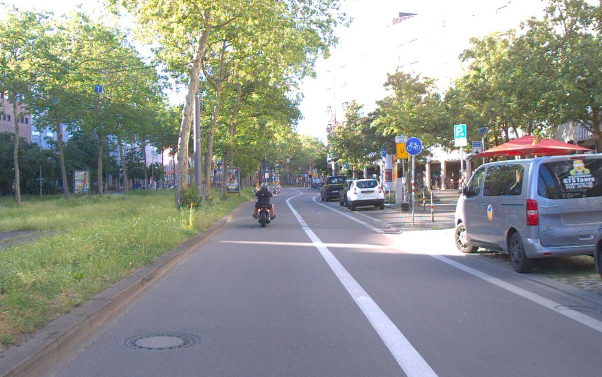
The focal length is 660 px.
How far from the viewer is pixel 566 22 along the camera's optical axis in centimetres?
2484

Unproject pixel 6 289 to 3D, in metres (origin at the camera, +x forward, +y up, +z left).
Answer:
(7.75, -1.14, 3.50)

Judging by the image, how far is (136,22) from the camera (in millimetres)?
26325

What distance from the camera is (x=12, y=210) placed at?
35356 millimetres

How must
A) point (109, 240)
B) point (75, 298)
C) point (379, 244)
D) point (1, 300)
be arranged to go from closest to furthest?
point (1, 300) → point (75, 298) → point (109, 240) → point (379, 244)

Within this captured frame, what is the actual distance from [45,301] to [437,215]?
23653 millimetres

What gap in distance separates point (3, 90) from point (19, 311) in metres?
40.0

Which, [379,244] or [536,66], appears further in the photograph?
[536,66]

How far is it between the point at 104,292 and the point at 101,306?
1.09 m

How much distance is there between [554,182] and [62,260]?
802cm

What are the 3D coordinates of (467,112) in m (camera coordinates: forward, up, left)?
(49.60, 5.48, -12.52)

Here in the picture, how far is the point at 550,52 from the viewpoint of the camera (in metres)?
22.1

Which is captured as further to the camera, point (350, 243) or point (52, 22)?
point (52, 22)

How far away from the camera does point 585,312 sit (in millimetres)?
8009

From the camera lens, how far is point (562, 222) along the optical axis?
10745 mm

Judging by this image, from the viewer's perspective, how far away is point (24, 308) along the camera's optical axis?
6815 millimetres

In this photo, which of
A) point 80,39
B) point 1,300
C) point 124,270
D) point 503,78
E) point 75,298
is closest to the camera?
point 1,300

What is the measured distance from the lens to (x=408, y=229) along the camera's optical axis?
22.1 metres

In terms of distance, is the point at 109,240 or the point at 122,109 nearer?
the point at 109,240

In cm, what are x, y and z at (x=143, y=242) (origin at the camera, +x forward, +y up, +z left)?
(1348, -106, 324)

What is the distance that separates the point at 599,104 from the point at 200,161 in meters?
17.8

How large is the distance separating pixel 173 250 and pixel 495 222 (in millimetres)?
6574

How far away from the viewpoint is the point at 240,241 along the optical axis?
719 inches
